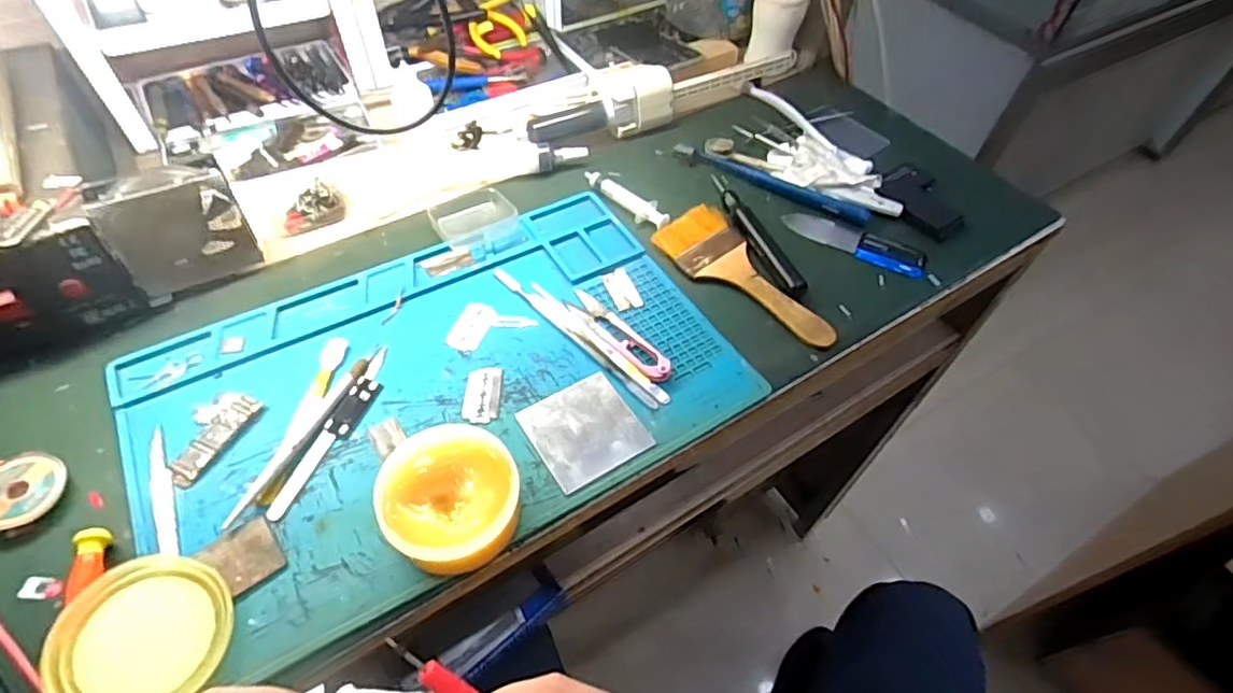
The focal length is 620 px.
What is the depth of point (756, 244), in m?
0.515
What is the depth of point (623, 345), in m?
0.443
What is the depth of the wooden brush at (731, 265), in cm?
49.1
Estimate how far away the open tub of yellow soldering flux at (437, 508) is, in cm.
34.7
